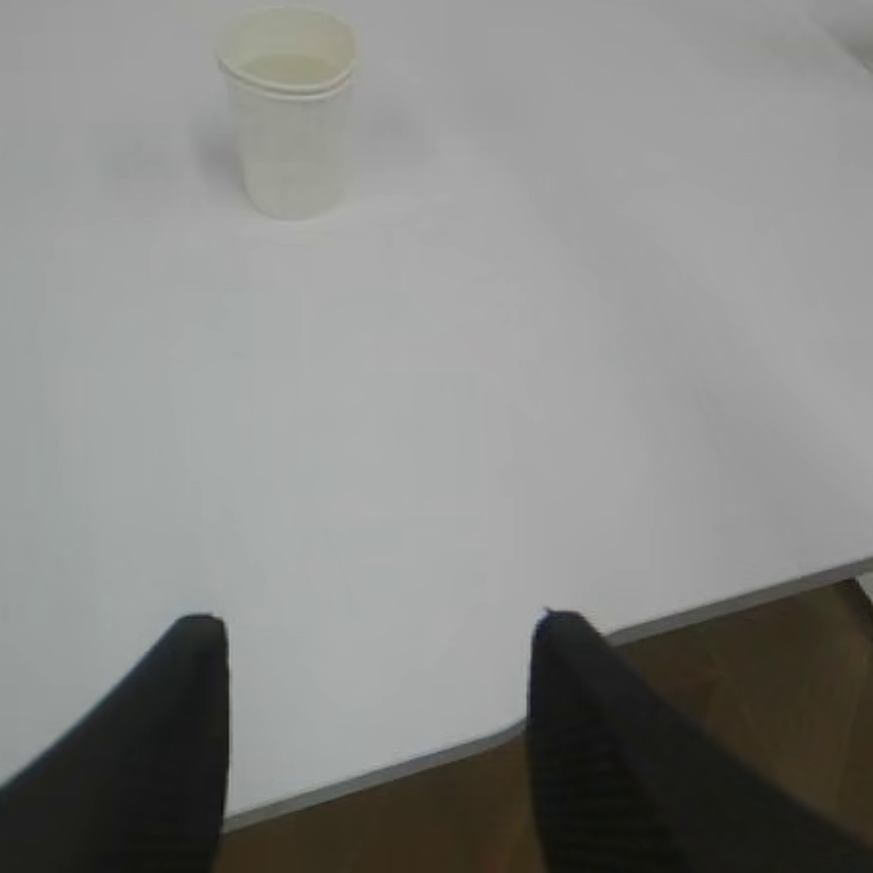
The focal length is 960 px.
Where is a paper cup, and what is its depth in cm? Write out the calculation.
Position in the image: (286, 59)
Opposite edges: (235, 113), (345, 113)
Span in the image = 345 − 235 = 110 px
True span ≈ 5.5 cm
Distance from the camera = focal length × true span / span in the image = 960 × 5.5 / 110 = 48.0 cm
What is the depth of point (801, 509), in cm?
42.1
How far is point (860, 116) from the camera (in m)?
0.60
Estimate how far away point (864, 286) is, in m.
0.51
